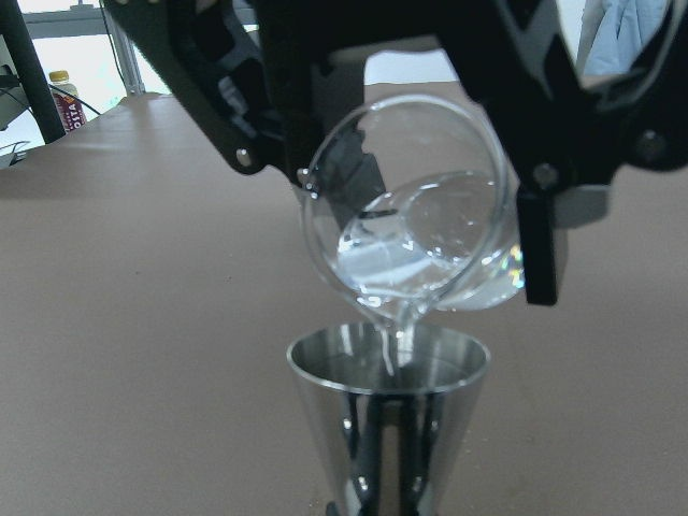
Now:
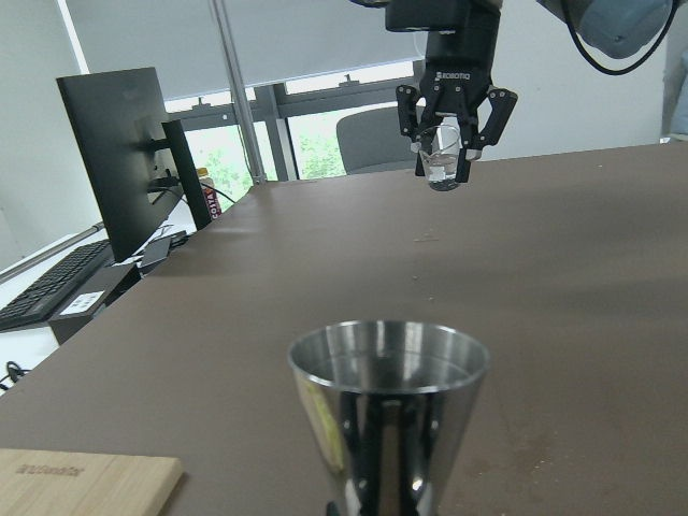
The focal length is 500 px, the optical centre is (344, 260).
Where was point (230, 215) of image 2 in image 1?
[94, 128]
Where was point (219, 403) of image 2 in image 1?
[16, 369]
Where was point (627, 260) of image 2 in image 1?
hidden
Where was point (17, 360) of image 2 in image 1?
out of view
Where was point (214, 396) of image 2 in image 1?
[11, 359]
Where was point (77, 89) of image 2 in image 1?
out of view
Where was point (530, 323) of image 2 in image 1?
hidden
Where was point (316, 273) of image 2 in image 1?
[184, 199]
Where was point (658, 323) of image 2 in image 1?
[580, 262]
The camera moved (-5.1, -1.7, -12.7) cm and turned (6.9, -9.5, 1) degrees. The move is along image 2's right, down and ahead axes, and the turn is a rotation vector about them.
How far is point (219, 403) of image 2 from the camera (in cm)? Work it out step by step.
In image 1: (16, 369)
Lens distortion: small
With the camera's turn undone = (16, 369) rotated by (-6.9, 9.5, -1) degrees = (118, 426)
Shift in x = 118 - 219 = -101 px
Pixels from centre = 118 - 344 = -226 px
Depth = (focal length * move right - pixels from centre * move ahead) / shift = (500 * (-5.1) - (-226) * (-12.7)) / (-101) = (-2550 - 2870.2) / (-101) = -5420.2 / (-101) = 53.7 cm
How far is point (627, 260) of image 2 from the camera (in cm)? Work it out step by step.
In image 1: hidden, so can't triangulate
Depth by eye ~ 67.7 cm
